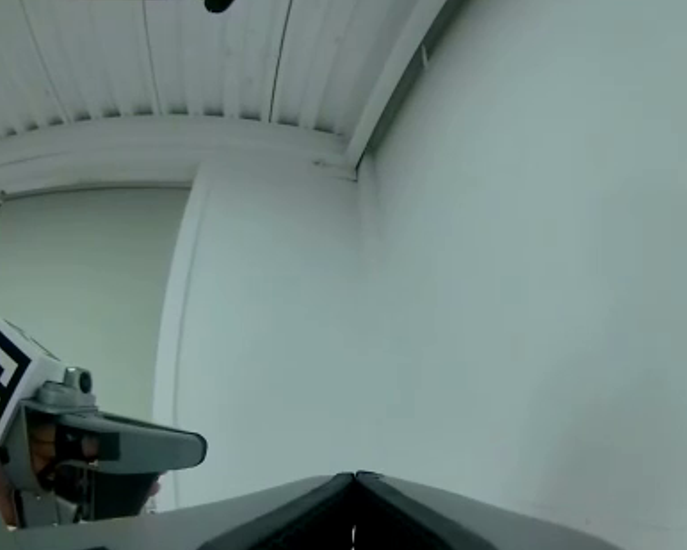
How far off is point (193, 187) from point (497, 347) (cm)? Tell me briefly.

Approximately 181.3cm.

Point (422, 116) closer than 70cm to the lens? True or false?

false

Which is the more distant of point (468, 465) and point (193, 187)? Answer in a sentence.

Point (193, 187) is the farther one.

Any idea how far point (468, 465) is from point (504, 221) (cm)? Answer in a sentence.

I get 74.3cm.

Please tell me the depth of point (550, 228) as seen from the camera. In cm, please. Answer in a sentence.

It's 57.2cm away.

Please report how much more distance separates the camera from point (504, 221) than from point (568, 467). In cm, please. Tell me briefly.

Estimated 36.4cm.

